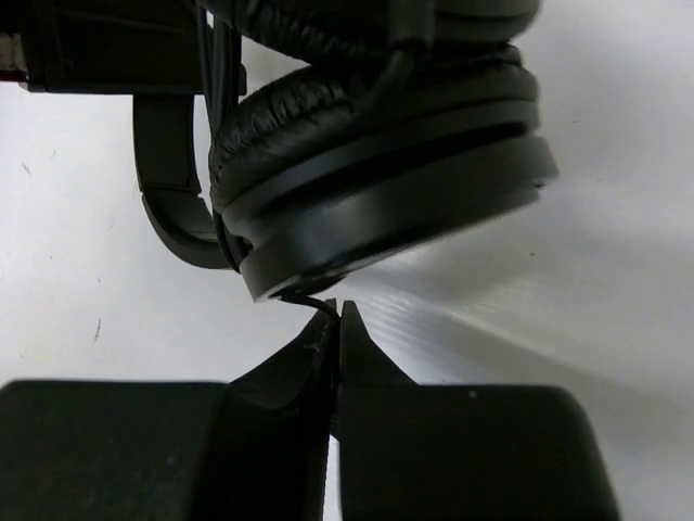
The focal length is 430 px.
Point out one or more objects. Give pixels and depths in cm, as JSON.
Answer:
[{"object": "earcup", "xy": [380, 162], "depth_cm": 6.9}]

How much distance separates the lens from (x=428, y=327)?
18.5 cm

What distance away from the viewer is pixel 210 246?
0.147 metres

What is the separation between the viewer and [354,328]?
0.117 meters

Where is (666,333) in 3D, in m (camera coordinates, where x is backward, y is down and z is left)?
(-0.148, 0.027, -0.109)

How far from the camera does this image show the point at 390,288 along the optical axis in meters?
0.193

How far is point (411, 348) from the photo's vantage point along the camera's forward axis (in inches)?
7.39

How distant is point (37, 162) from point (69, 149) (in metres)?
0.041

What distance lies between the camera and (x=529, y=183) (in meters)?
0.069

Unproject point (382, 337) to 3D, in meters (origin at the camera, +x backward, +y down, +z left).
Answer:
(-0.194, 0.036, -0.012)

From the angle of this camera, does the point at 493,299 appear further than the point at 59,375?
No

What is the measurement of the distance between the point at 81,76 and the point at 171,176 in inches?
1.81

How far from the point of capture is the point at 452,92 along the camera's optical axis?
2.72 inches

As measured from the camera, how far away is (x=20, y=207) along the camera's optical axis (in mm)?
326

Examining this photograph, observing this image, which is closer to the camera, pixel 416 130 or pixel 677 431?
pixel 416 130

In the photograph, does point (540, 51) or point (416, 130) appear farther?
point (540, 51)

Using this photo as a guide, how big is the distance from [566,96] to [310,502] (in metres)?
0.165

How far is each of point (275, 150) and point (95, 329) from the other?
0.272m
